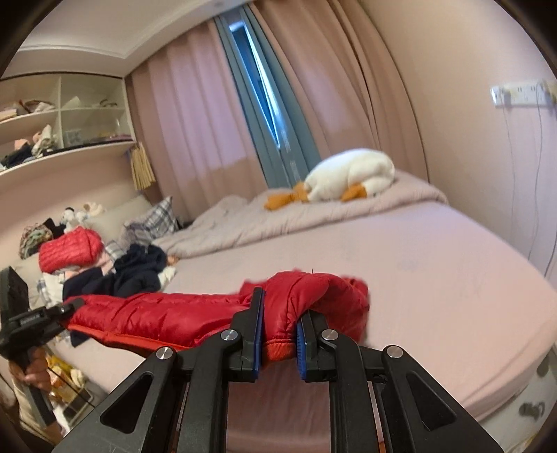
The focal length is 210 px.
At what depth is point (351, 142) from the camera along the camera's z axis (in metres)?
1.404

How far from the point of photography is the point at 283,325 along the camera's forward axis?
0.084 meters

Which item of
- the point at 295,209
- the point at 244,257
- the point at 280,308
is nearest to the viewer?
the point at 280,308

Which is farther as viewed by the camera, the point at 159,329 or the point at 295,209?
the point at 295,209

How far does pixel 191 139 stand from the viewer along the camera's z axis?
157.4cm

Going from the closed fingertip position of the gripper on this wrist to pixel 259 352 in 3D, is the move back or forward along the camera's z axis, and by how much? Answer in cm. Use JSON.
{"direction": "back", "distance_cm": 5.8}

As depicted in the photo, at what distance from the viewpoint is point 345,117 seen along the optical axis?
52.46 inches

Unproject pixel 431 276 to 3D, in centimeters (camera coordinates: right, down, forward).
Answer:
(35.1, 8.7, 39.4)

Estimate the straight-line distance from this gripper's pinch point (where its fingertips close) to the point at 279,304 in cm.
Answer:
3.9

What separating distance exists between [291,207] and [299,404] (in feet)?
3.178

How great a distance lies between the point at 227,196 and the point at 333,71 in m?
1.327

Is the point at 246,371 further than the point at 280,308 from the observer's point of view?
No

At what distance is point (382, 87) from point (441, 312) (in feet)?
5.240

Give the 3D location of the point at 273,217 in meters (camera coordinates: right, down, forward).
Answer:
(-0.025, -0.107, 1.055)

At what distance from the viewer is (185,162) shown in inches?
65.38

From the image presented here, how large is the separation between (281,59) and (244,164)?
0.908m

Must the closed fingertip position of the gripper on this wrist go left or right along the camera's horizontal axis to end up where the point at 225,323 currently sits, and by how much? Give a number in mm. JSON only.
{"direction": "left", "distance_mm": 31}

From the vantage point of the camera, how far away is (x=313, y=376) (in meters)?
0.063

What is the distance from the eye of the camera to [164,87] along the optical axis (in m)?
1.378

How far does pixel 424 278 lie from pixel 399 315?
5.09 inches

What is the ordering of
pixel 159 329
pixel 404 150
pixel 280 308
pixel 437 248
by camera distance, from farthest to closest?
1. pixel 404 150
2. pixel 437 248
3. pixel 159 329
4. pixel 280 308

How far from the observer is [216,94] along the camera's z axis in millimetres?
1392

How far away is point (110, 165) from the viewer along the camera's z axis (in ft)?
4.697

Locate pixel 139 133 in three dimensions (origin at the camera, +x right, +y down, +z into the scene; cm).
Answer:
(-133.8, -101.9, 156.2)

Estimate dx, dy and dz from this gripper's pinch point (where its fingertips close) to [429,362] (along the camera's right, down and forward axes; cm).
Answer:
(23.3, 15.4, 10.0)

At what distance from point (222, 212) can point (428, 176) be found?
1668 mm

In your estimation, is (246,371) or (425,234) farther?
(425,234)
